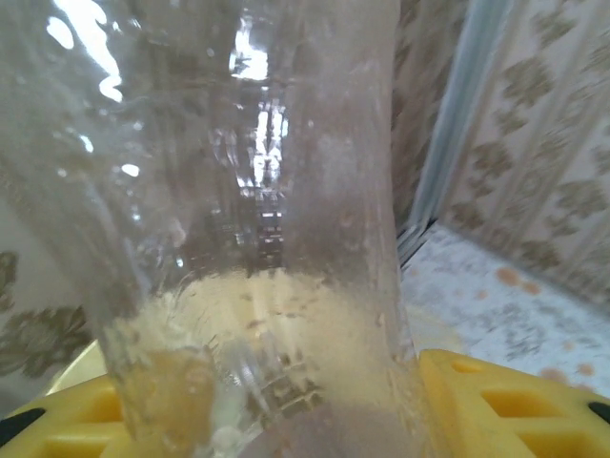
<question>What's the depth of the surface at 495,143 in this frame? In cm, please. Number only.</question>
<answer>60.1</answer>
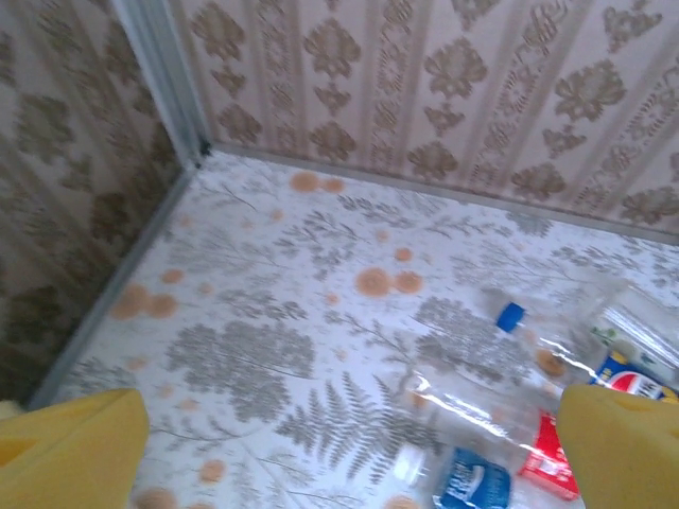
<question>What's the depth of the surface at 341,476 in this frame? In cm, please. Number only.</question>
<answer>37.2</answer>
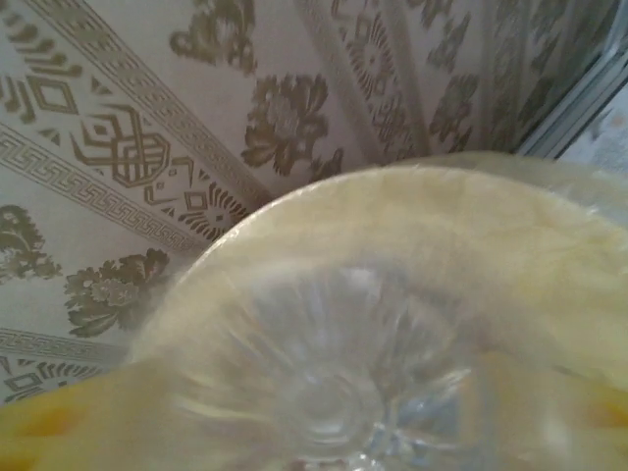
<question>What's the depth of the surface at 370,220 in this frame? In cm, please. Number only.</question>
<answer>20.9</answer>
